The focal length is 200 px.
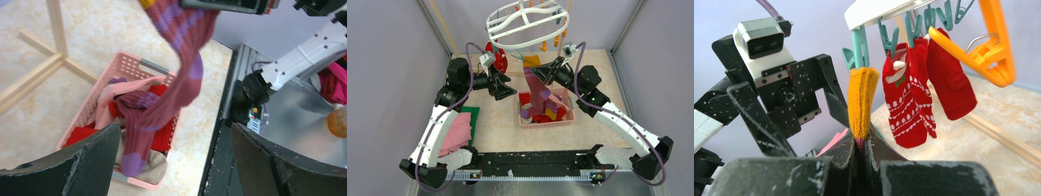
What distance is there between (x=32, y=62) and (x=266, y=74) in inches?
24.19

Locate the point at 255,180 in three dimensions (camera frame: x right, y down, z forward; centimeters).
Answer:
(4.2, 4.2, 10.2)

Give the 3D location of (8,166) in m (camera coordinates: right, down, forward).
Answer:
(-0.330, 0.137, 0.401)

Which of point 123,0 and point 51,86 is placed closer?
point 51,86

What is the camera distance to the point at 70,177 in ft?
0.259

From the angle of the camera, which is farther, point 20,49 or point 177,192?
point 20,49

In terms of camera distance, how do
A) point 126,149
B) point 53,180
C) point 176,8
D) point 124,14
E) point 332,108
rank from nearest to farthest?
point 53,180 < point 176,8 < point 126,149 < point 124,14 < point 332,108

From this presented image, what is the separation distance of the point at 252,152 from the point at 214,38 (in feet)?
2.769

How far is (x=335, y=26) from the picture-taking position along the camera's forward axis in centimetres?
43.4

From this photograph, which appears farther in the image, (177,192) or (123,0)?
(123,0)

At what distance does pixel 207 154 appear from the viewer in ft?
1.806

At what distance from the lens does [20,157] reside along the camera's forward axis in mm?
414

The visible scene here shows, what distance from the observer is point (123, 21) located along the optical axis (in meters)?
0.709

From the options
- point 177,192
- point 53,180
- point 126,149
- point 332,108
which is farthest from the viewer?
point 332,108

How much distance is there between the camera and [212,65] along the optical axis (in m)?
0.737

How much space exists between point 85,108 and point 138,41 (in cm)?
33.3

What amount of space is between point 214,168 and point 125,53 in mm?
383

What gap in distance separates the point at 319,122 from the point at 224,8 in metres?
0.795

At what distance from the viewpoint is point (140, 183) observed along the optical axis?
1.254 ft

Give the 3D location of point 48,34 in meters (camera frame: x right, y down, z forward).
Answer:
(-0.361, -0.184, 0.586)

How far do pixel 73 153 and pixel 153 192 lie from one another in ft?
1.377

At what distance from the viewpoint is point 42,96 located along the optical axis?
491 millimetres

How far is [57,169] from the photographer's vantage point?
0.071 metres
